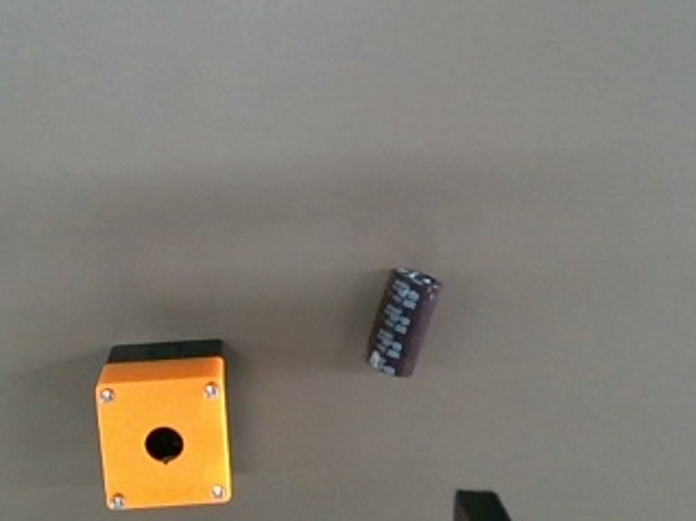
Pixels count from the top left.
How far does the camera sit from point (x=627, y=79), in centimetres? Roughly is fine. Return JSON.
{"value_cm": 53}
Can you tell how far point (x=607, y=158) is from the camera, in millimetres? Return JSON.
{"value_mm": 539}
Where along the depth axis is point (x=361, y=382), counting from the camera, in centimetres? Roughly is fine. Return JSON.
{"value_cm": 56}
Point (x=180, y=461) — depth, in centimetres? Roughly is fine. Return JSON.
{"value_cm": 48}
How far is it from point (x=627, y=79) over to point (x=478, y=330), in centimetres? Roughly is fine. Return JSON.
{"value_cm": 18}
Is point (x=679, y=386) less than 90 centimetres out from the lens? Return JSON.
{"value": true}
